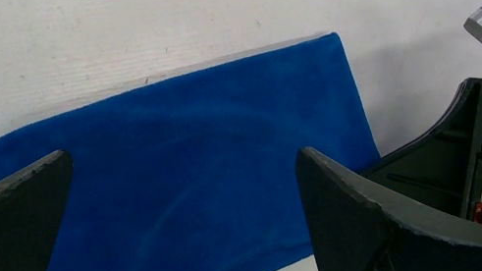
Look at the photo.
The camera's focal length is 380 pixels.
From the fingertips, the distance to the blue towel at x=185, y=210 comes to 11 cm.
